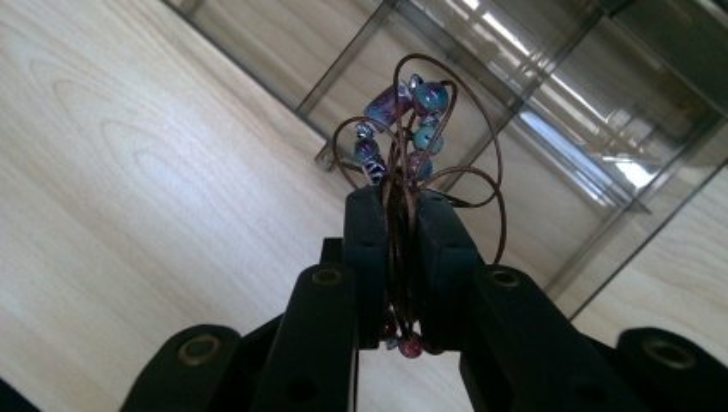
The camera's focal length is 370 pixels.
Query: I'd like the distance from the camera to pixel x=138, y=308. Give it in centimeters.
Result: Close to 18.8 centimeters.
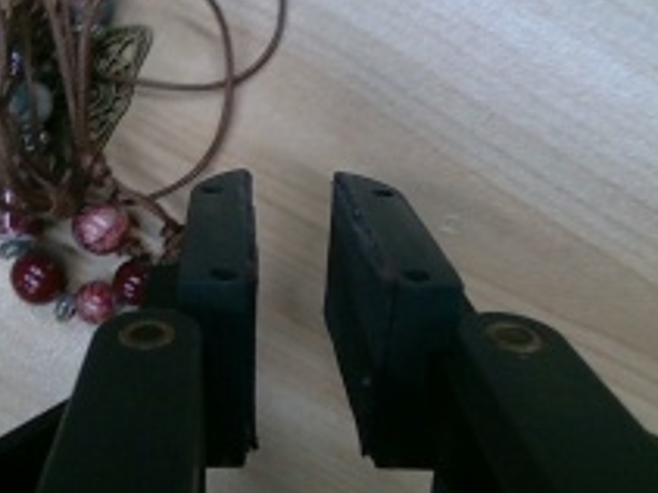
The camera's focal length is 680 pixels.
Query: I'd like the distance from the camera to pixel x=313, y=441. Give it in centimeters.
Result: Close to 12.6 centimeters.
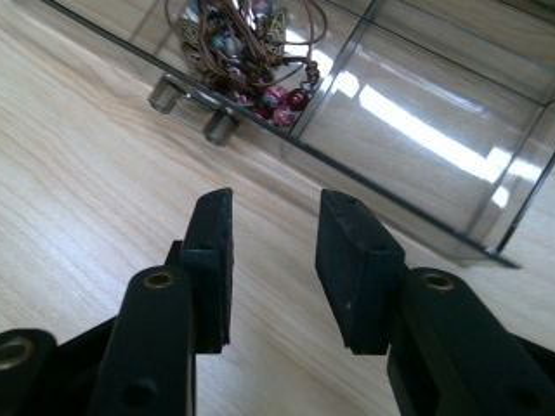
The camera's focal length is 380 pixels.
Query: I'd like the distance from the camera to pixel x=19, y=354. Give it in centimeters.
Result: Close to 5.2 centimeters.
